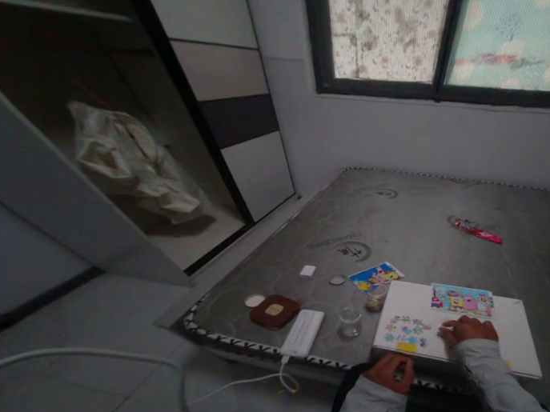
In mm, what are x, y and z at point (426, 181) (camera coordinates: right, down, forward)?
(885, -221, 1363)

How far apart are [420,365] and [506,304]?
0.954 ft

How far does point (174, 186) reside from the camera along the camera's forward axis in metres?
1.486

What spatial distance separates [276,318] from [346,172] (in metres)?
1.225

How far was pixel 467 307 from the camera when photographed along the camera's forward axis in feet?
1.440

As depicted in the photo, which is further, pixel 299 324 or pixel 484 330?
pixel 299 324

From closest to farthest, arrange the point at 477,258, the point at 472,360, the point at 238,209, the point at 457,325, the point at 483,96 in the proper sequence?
the point at 472,360
the point at 457,325
the point at 477,258
the point at 483,96
the point at 238,209

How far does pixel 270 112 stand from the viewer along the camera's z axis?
1686 millimetres

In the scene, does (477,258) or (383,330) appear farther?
(477,258)

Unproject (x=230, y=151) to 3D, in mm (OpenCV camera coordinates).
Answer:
(-178, -338, 1494)

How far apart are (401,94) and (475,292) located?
1441mm

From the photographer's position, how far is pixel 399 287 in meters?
0.547

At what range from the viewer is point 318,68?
154.1 centimetres

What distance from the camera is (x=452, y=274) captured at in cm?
67.5

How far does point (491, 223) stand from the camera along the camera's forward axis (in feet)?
2.846

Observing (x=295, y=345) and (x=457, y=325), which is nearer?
(x=457, y=325)

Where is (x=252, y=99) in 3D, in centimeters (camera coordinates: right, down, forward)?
(-7.1, -68.3, 152.7)

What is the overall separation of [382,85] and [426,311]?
1561 mm

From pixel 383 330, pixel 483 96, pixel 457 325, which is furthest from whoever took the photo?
pixel 483 96

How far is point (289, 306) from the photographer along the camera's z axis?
0.704 m

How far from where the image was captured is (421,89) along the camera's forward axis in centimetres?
129.9

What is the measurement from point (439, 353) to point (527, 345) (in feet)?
0.655

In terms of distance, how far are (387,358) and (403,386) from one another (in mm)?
64
